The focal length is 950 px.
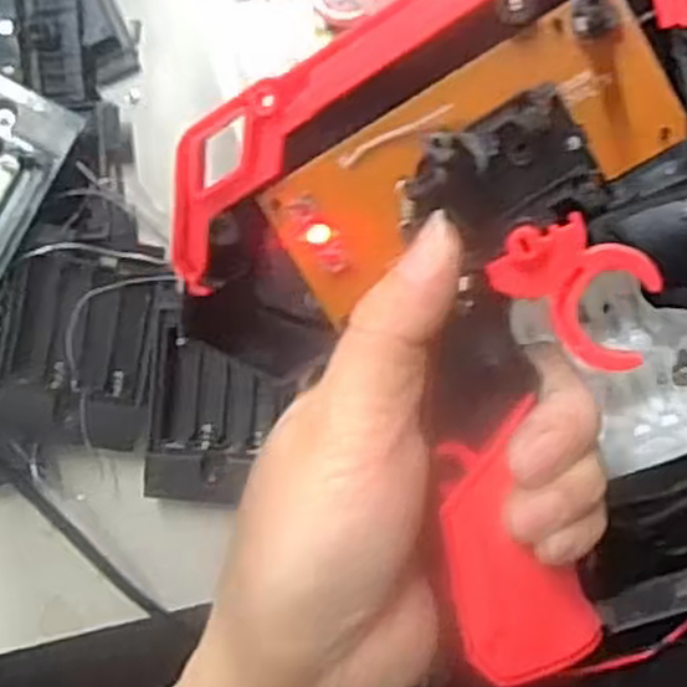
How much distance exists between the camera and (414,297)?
219 millimetres

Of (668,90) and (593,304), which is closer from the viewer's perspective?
(668,90)

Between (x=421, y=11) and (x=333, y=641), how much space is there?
5.80 inches

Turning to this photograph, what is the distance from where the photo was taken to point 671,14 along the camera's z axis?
8.07 inches

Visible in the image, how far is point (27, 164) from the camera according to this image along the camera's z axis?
0.384 metres

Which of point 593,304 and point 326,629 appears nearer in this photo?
point 326,629

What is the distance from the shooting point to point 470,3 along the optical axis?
0.212 m

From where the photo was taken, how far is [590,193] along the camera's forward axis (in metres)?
0.210

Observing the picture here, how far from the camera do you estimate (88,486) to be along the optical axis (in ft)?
1.344

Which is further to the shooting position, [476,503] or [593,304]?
[593,304]

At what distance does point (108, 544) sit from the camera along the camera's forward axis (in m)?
0.409

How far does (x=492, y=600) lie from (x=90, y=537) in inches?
8.80

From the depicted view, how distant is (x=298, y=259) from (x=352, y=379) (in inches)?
1.43

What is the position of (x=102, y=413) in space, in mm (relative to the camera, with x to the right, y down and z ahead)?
(-94, 28, 394)

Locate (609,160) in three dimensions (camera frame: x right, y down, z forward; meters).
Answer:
(0.063, -0.043, 0.217)

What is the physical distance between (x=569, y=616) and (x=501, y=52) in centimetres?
13.9

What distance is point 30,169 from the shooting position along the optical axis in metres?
0.385

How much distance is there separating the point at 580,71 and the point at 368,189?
58mm

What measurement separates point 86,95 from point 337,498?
0.797 ft

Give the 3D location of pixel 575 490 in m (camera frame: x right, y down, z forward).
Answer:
(0.055, 0.035, 0.217)

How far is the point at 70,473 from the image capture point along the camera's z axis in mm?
409
